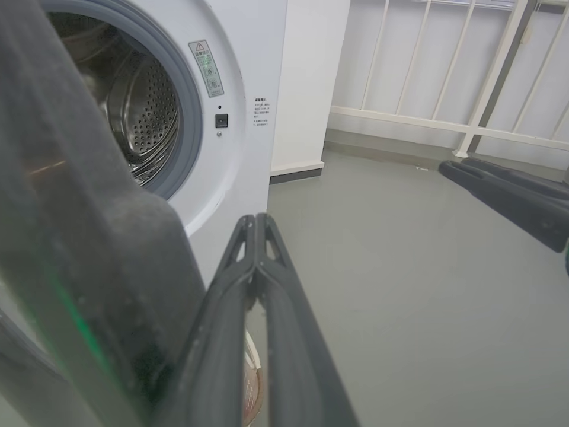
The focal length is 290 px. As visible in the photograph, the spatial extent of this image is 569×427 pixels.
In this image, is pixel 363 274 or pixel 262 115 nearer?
pixel 262 115

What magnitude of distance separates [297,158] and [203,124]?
92.0 cm

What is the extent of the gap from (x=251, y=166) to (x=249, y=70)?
0.165 m

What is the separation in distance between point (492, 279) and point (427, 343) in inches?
15.32

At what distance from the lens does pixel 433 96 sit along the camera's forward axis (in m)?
1.286

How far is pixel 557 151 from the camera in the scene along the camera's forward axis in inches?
48.84

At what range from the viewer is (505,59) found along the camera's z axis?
42.27 inches

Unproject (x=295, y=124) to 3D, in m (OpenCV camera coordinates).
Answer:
(0.044, -0.383, 1.258)

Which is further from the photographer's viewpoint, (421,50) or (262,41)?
(421,50)

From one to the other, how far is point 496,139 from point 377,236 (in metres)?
0.763

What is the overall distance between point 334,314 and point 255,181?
16.75 inches

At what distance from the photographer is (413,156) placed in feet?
5.089

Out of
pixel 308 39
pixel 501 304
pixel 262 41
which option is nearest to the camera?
pixel 262 41

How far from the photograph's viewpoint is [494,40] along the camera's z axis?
1.079 meters

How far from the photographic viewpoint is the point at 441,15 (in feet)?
3.650

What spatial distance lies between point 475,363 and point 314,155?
986mm

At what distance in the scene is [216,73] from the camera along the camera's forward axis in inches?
17.03

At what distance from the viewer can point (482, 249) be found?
1.066m

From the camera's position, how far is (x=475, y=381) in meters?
0.659

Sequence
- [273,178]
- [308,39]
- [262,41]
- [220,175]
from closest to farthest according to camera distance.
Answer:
[262,41] < [220,175] < [308,39] < [273,178]

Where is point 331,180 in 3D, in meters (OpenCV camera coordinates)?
(0.219, -0.156, 1.403)

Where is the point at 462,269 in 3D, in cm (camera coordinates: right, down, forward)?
(56.4, 17.8, 96.6)

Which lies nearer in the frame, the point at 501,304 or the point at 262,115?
the point at 262,115
